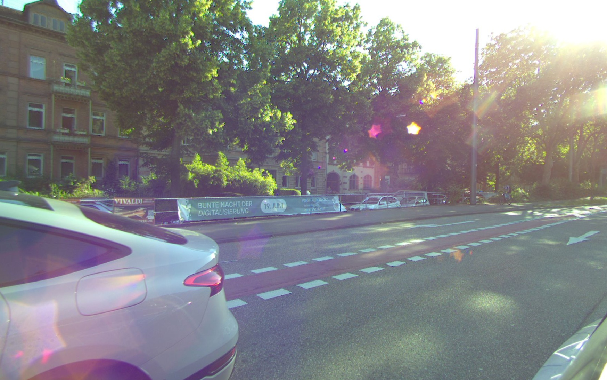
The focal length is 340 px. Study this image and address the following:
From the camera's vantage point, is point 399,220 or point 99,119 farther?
point 99,119

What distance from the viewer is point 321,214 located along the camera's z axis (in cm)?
1512

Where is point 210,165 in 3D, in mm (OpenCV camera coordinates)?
(-8061, -2049, 29610)

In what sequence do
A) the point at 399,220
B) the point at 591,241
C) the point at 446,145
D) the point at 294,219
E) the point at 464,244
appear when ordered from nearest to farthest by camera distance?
the point at 464,244
the point at 591,241
the point at 294,219
the point at 399,220
the point at 446,145

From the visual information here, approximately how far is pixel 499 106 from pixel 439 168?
10774 mm

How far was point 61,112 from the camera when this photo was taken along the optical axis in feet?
86.0

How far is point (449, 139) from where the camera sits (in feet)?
122

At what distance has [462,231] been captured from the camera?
1138cm

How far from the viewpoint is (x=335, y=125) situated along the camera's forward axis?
85.4 feet

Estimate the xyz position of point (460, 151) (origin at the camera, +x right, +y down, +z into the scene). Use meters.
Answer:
(16.88, -3.96, 37.82)

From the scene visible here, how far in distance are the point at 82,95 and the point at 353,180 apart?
37.7m

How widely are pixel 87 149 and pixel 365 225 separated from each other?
2393 cm

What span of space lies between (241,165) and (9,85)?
58.0 feet

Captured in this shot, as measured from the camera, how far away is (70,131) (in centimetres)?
2527

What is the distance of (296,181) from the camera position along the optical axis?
46206 mm

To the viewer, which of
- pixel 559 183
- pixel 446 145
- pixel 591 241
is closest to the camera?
pixel 591 241

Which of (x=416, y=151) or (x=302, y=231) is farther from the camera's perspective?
(x=416, y=151)

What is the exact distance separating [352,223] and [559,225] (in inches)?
313

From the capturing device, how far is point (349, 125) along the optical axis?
24348 millimetres

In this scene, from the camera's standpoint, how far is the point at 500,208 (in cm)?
2067

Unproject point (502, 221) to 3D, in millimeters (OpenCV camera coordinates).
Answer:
(8177, 1235, 14594)

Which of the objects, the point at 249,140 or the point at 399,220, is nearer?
the point at 399,220

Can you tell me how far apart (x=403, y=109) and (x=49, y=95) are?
29.2 metres
